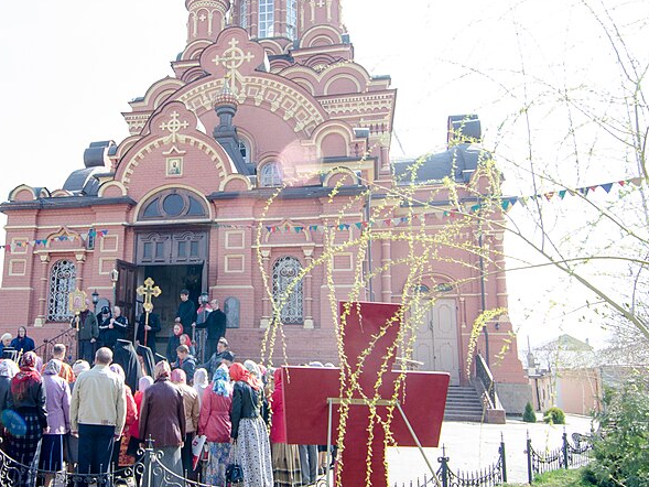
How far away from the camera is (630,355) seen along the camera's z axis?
31.3ft

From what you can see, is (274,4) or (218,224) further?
(274,4)

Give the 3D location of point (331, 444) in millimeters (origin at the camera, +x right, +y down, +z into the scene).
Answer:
(26, 1409, 5039)

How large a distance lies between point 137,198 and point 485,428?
11361 millimetres

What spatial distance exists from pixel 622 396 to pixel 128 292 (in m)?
13.1

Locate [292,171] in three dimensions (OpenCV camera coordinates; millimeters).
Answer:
(-1089, -2315, 22607)

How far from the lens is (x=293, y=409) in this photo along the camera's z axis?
5182mm

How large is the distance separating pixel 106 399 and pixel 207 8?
2442cm

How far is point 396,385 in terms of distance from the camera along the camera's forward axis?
517cm

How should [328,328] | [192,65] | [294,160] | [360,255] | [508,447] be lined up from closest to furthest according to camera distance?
[360,255]
[508,447]
[328,328]
[294,160]
[192,65]

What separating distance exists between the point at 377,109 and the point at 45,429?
19.6 metres

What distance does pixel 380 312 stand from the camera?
5395mm

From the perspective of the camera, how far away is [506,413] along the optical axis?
72.9 ft

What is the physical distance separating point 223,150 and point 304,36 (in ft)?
33.0

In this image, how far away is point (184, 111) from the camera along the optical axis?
20.3 m

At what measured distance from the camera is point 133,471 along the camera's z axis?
8.78 m

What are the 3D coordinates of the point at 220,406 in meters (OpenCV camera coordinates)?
(-1.30, 2.01, 8.66)

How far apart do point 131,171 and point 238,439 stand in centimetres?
1332

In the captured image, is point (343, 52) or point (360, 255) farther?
point (343, 52)

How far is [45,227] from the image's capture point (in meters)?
20.3

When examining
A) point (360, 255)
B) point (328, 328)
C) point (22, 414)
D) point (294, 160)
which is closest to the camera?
point (360, 255)

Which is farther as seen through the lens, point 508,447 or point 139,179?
point 139,179

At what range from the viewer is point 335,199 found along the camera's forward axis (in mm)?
19291
